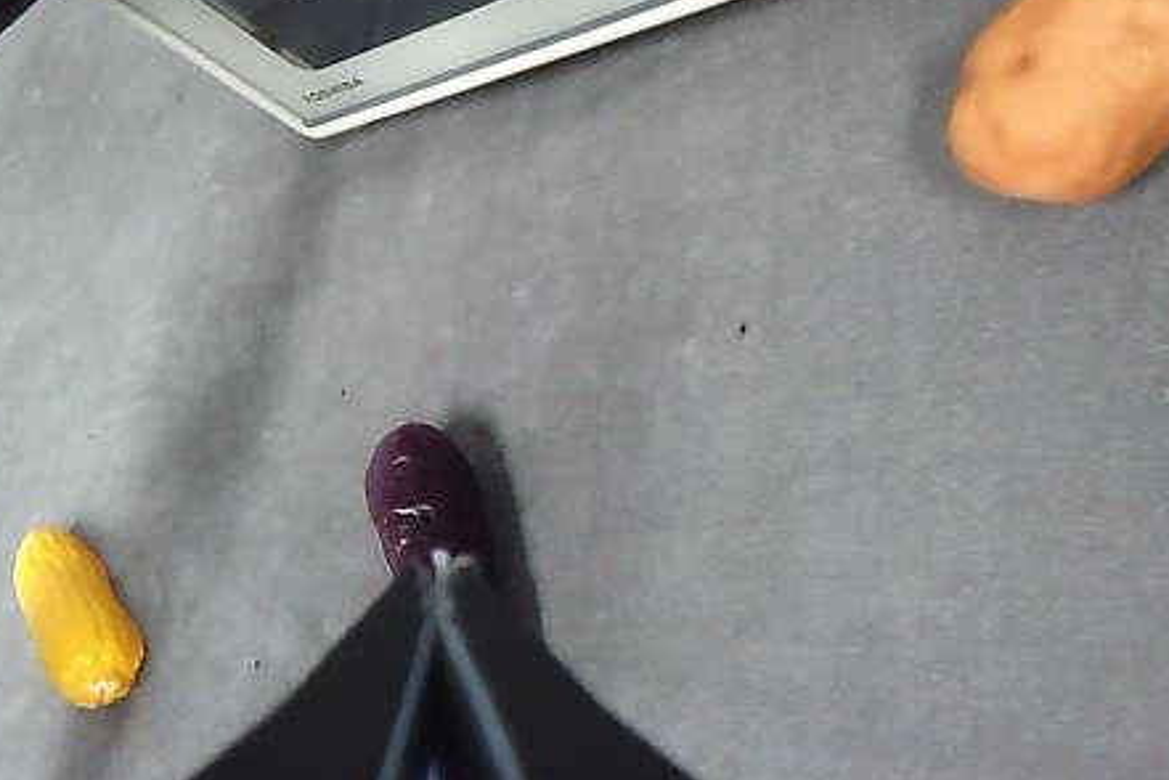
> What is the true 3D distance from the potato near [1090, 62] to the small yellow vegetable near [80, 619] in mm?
505 millimeters
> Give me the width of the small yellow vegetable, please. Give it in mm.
47 millimeters
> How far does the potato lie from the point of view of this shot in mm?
352 millimeters
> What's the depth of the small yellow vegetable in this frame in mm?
610 millimeters
